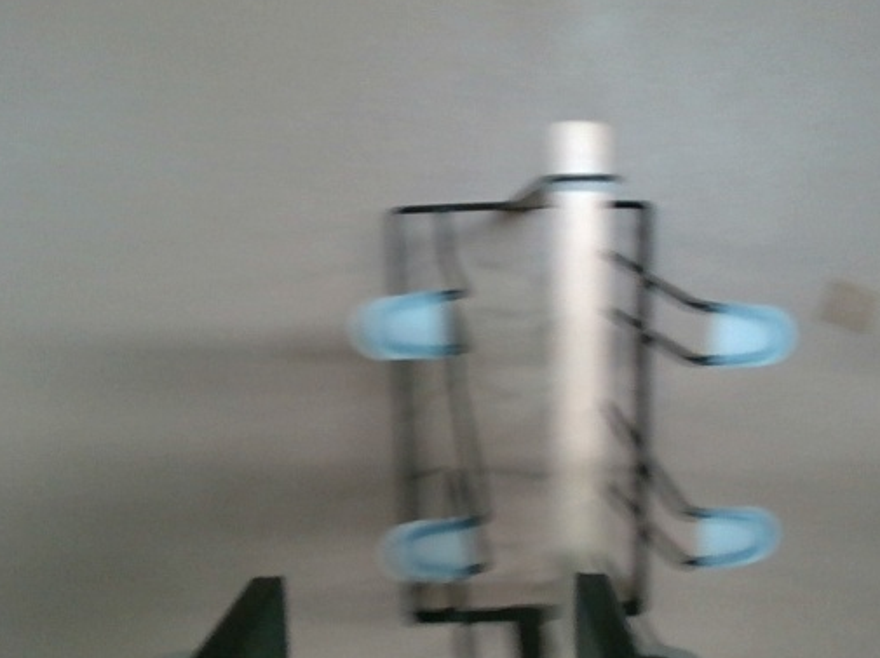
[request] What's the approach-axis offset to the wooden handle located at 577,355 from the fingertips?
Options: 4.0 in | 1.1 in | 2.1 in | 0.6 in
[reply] 0.6 in
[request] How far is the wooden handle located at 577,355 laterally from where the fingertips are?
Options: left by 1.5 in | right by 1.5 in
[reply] right by 1.5 in
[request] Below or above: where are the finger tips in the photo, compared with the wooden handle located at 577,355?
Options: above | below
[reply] below
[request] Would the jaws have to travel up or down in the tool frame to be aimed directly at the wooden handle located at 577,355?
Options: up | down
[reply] up
